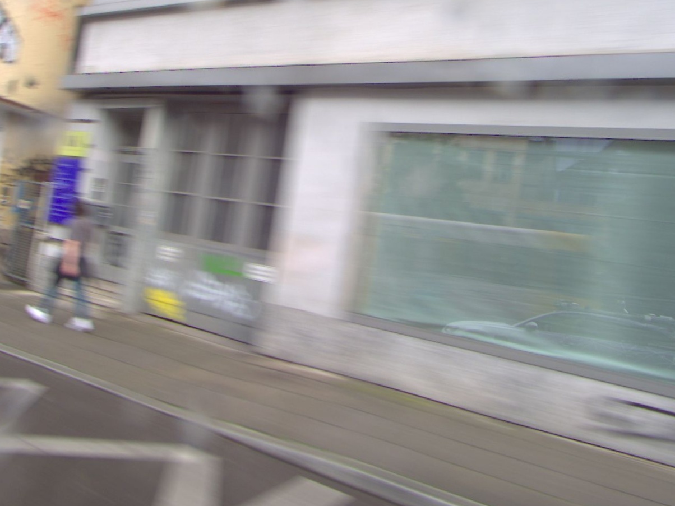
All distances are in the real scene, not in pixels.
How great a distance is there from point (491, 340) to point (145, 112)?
6.16 meters

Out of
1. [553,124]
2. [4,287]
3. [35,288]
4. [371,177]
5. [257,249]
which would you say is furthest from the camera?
[4,287]

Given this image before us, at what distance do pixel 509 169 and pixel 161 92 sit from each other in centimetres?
513

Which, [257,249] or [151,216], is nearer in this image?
[257,249]

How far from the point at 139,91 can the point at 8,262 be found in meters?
4.74

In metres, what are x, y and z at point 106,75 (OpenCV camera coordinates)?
(-3.55, -2.62, 8.31)

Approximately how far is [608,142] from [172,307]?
5.86 meters

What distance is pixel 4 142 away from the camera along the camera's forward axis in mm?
10102

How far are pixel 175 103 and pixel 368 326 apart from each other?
15.1 ft

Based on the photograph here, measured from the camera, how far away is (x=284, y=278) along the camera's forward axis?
664 centimetres

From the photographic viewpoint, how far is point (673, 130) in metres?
4.85

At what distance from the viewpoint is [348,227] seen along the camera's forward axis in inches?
248

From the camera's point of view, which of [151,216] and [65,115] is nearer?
[151,216]

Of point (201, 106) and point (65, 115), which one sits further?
point (65, 115)

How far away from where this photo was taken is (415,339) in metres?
5.76

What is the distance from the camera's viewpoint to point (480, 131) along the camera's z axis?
18.5 ft

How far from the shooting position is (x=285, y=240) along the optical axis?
6.68m

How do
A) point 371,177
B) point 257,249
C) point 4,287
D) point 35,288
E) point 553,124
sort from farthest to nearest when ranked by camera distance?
point 4,287, point 35,288, point 257,249, point 371,177, point 553,124

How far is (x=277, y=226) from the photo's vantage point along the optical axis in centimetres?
724

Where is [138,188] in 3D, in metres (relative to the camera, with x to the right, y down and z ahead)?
(-2.95, -0.92, 8.10)

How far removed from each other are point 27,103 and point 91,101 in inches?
96.0

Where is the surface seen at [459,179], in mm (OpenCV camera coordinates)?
(1259, -738, 5751)

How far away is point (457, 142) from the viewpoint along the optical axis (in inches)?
229
